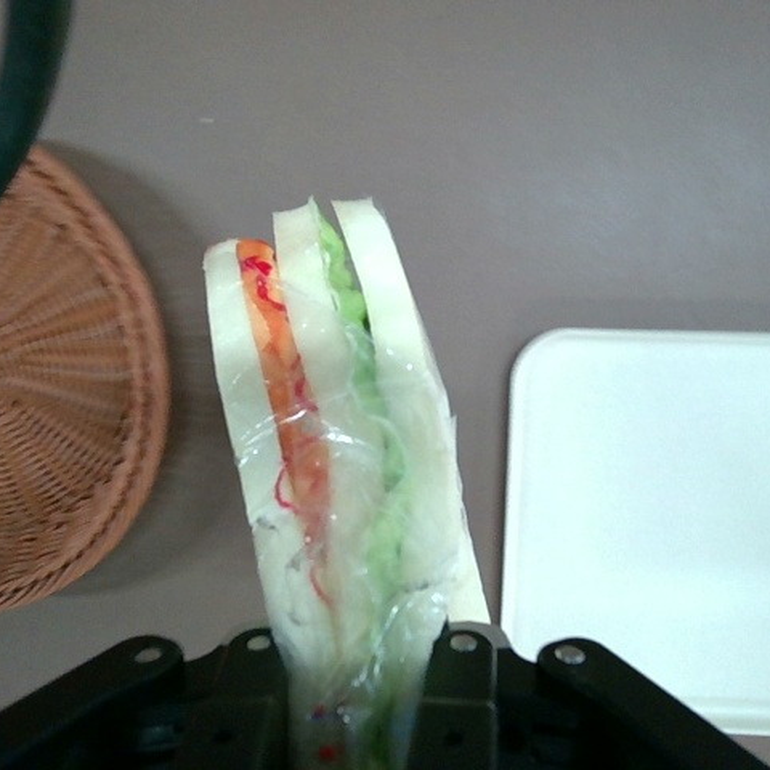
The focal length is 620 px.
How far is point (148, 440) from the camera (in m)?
0.344
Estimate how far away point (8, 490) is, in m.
0.399
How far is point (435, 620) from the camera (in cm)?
11.5
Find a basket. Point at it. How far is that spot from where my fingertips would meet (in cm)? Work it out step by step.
Where the fingertips would meet: pixel (380, 592), depth ≈ 16.3 cm
Basket: pixel (39, 369), depth ≈ 38.0 cm
Forward = object depth - fingertip depth = 38.0 - 16.3 = 21.7 cm
Right of the fingertips ≈ -22.6 cm
Down from the fingertips ≈ -6.7 cm
Total distance = √(forward² + right² + down²) = √(21.7² + (-22.6)² + (-6.7)²) = 32.0 cm
